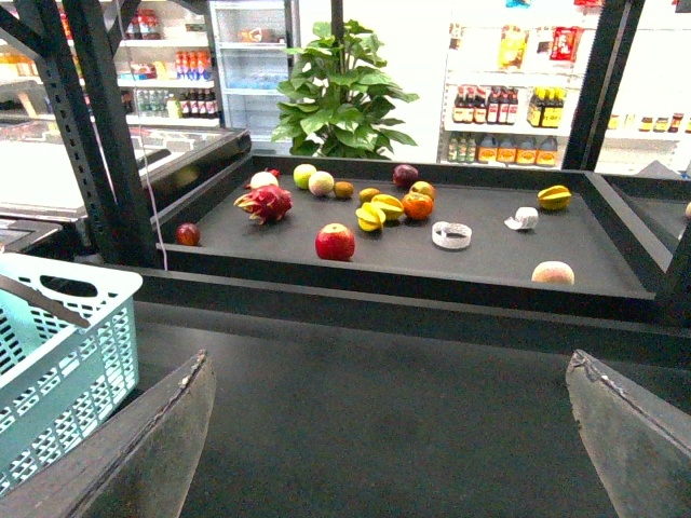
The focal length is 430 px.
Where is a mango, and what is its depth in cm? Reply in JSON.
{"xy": [554, 198], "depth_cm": 128.9}
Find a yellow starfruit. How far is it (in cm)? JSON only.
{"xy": [379, 214], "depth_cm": 116.6}
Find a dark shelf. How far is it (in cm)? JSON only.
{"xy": [476, 264], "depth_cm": 102.1}
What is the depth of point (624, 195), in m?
1.365
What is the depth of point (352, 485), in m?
0.546
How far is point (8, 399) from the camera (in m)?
0.426
